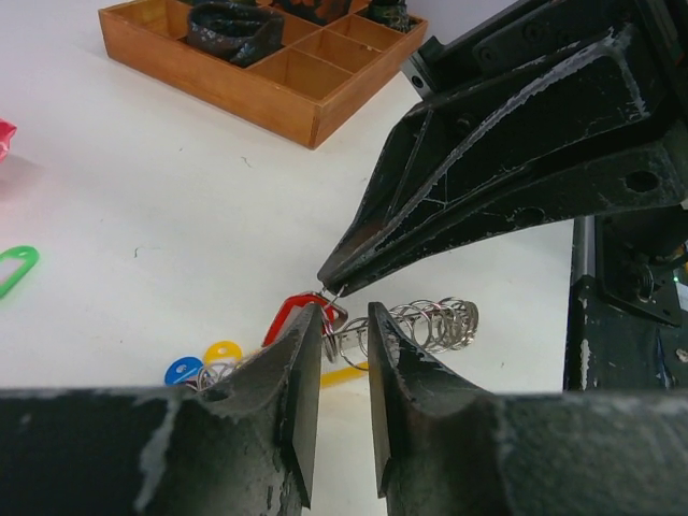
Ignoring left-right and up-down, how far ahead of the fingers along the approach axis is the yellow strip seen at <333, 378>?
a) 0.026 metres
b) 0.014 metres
a)
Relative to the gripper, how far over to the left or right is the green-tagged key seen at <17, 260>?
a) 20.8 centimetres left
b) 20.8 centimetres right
a)
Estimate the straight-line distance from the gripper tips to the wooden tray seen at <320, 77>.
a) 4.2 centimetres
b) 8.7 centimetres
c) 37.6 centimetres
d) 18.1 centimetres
c)
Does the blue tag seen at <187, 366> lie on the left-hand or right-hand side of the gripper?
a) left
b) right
a)
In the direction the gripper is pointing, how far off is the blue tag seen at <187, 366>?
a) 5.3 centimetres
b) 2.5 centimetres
b)
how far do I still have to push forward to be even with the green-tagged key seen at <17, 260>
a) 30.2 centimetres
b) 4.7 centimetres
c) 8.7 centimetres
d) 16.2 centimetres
c)
